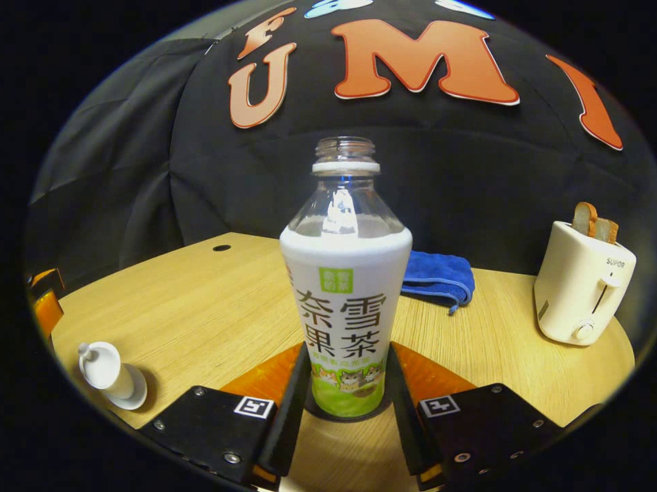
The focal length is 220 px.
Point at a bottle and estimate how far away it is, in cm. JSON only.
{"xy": [345, 238], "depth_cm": 7.6}
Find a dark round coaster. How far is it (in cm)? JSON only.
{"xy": [311, 407], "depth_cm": 13.9}
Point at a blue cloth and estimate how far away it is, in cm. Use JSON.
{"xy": [439, 277], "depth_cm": 31.6}
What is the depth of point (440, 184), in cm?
39.7
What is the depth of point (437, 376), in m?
0.090
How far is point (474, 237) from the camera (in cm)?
40.6
